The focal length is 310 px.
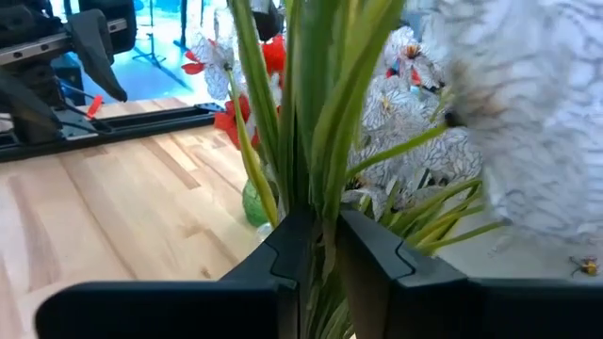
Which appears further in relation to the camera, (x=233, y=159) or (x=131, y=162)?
(x=233, y=159)

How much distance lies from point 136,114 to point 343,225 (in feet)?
2.321

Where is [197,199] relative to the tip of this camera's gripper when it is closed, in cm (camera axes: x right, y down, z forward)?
(-18.0, 3.5, 39.8)

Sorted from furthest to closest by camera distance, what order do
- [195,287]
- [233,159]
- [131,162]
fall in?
[233,159] → [131,162] → [195,287]

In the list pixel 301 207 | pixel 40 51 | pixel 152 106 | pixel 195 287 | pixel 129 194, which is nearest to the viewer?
pixel 195 287

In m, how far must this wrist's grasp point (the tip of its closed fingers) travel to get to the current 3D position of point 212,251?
0.352

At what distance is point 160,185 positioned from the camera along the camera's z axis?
0.518 m

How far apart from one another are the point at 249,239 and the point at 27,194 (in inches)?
12.88

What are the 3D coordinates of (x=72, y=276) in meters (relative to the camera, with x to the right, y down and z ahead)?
(-0.263, 0.126, 0.350)

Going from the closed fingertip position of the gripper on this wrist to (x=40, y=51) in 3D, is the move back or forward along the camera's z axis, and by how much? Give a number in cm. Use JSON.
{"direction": "forward", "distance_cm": 14.8}

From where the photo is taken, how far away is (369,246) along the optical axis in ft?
0.241

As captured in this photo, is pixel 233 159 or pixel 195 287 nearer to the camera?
pixel 195 287

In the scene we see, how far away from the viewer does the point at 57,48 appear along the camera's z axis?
0.267m

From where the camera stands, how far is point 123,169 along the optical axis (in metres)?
0.532

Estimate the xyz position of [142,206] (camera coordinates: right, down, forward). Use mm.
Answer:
(-240, 61, 467)

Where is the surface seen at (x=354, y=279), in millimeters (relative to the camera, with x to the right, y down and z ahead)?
(15, 31, 83)

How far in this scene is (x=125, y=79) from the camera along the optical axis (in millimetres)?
2977

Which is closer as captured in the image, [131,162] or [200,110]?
[131,162]

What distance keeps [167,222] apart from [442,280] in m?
0.454

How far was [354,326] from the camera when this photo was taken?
0.085m

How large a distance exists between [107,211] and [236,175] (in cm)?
22.0

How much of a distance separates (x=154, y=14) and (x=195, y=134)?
13.167ft

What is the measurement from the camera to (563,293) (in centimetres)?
3.5

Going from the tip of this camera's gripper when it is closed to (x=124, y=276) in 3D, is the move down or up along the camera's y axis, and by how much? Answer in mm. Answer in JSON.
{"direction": "down", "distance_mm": 112}

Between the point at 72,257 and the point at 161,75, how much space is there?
3347 millimetres

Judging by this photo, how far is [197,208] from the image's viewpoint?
1.598ft

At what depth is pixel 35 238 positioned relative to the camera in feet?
1.252
